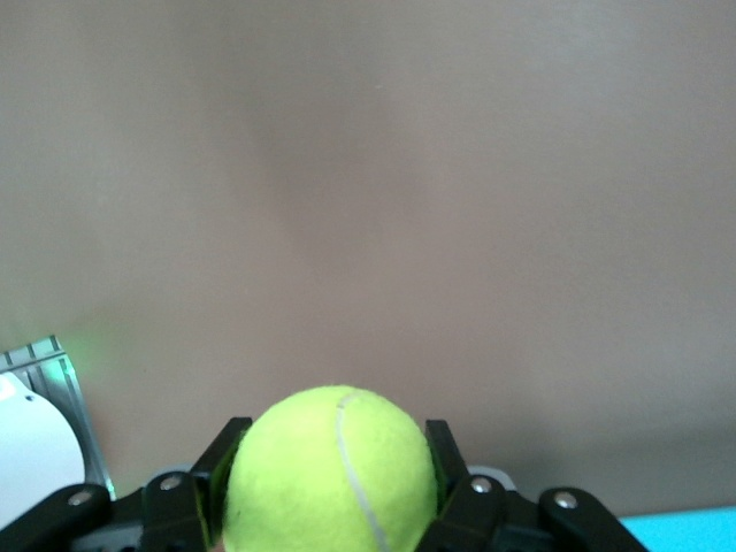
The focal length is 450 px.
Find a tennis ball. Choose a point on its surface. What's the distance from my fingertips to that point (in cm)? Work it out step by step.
Where the fingertips would meet: pixel (341, 439), depth ~ 16.4 cm
Tennis ball: pixel (334, 472), depth ~ 11.1 cm
Ahead = object depth - fingertip depth = 11.1 - 16.4 = -5.3 cm
Right of the fingertips ~ 0.2 cm
Down from the fingertips ~ -1.1 cm
Distance = sqrt(ahead**2 + right**2 + down**2) = sqrt((-5.3)**2 + 0.2**2 + (-1.1)**2) = 5.4 cm
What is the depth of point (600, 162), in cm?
26.4
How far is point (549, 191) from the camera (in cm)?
27.5
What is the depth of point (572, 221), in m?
0.273
